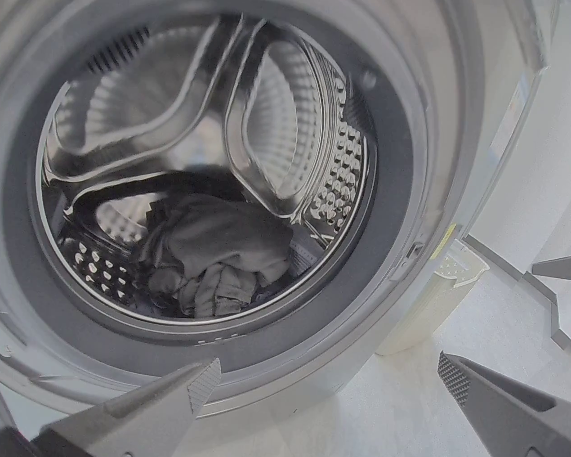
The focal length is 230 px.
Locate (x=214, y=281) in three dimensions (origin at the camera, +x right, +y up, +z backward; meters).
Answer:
(-0.085, -0.061, -0.271)

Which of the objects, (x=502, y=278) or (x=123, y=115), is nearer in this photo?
(x=123, y=115)

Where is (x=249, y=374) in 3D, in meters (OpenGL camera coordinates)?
(-0.045, -0.162, -0.236)

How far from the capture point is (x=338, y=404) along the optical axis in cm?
47.6

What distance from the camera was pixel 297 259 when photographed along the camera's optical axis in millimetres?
312

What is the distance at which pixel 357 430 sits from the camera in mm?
418

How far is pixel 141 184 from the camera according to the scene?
0.34 m

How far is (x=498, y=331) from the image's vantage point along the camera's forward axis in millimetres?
819

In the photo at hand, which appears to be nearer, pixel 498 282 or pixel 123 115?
pixel 123 115

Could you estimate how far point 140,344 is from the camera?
0.640ft

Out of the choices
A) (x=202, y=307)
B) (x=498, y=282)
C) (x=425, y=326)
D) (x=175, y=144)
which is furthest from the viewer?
(x=498, y=282)

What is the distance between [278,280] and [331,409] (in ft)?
1.37

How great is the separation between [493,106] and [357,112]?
0.456 feet

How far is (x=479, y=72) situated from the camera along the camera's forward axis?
0.12m

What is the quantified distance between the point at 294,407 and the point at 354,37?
1.747 ft

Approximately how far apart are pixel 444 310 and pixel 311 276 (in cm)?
58.3

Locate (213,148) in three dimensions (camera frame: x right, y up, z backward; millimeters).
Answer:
(-115, 125, -358)

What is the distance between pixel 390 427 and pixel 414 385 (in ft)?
0.58

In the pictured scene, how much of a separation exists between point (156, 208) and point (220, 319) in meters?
0.20

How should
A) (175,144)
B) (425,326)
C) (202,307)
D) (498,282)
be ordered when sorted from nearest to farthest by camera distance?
(202,307)
(175,144)
(425,326)
(498,282)

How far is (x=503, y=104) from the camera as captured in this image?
155 millimetres

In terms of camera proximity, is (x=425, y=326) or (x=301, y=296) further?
(x=425, y=326)

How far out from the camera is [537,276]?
1381 mm
